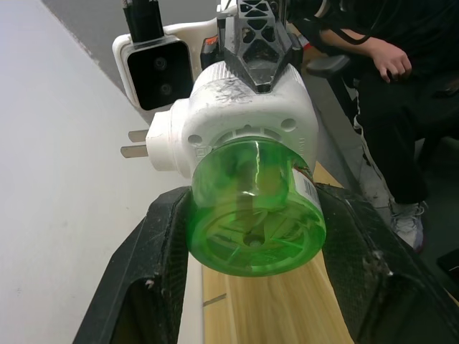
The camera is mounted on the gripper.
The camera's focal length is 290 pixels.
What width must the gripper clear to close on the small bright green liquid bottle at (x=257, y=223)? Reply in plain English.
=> That'd be about 3.5 centimetres.
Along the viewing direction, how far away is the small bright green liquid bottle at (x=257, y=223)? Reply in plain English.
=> Somewhere near 7.9 centimetres.
